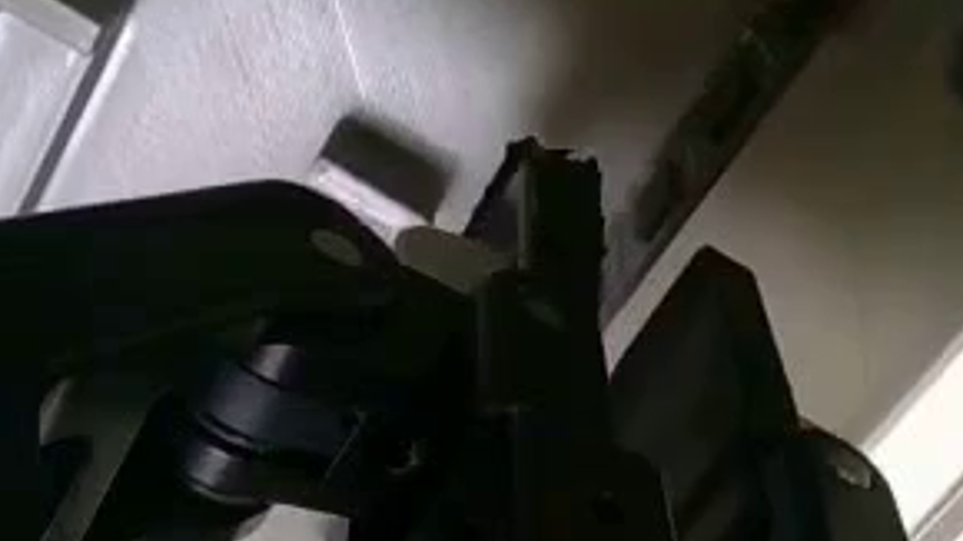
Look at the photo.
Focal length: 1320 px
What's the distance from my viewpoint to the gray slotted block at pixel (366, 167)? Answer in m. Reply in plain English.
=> It's roughly 0.175 m from the lens.
